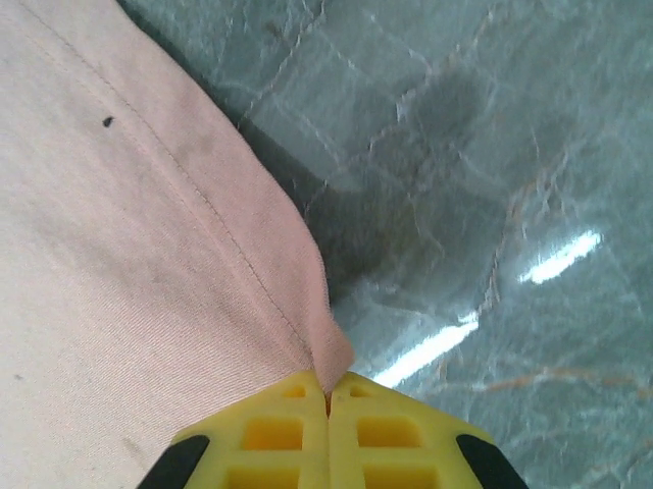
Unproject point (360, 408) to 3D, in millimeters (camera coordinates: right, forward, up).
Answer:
(5, 72, -30)

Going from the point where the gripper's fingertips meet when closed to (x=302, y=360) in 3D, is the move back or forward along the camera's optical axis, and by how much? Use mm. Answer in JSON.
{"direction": "forward", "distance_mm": 26}

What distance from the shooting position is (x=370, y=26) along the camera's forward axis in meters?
0.098

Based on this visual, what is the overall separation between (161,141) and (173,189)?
0.014 meters

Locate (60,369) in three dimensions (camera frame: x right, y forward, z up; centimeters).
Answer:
(-10.0, 14.7, -4.8)

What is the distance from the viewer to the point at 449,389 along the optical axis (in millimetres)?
123

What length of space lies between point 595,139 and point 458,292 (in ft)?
0.168

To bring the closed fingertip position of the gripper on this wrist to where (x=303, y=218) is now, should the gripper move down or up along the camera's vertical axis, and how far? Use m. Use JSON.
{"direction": "up", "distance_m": 0.042}

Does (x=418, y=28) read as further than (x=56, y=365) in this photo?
No

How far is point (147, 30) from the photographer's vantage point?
10.9 centimetres

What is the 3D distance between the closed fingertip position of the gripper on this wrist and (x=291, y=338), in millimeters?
29

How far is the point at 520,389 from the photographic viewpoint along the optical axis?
118 mm

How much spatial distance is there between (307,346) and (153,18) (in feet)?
0.333

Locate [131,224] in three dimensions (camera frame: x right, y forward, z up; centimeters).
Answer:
(-6.2, 12.3, 0.5)

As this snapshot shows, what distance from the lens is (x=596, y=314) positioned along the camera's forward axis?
0.107 m

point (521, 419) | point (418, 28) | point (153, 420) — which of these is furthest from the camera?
point (153, 420)

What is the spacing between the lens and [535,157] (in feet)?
0.325

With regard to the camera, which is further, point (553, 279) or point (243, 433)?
point (553, 279)

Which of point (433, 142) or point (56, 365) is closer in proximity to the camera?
point (433, 142)

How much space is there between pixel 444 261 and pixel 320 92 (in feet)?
0.187

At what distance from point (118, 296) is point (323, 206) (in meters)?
0.076

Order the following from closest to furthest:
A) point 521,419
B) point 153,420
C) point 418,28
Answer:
1. point 418,28
2. point 521,419
3. point 153,420

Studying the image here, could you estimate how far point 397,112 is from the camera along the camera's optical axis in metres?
0.103

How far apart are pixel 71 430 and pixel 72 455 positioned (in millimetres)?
12

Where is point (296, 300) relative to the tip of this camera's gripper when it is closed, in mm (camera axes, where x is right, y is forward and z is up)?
(-10, 22, 18)

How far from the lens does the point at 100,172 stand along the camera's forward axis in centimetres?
12.0

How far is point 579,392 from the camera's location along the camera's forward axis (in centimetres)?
11.4
